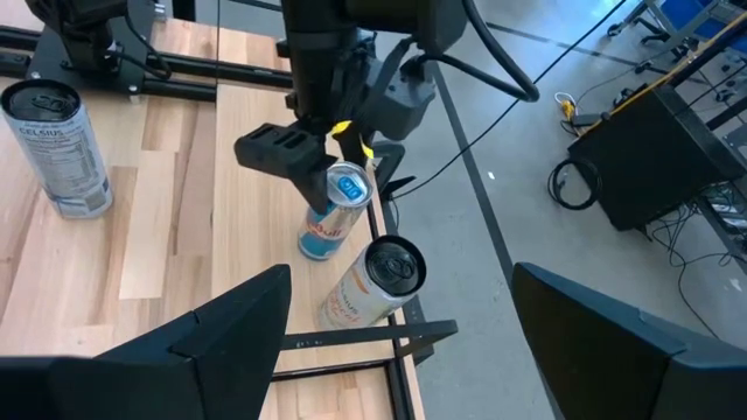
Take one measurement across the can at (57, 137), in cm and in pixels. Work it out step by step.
Actual size ≈ 15.6 cm
Opposite edges: (29, 81), (96, 215)
Size in pixels = √((96 − 29)² + (215 − 81)²) = 150 px
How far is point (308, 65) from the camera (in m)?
0.276
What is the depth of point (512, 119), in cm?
239.3
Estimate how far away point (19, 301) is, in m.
0.375
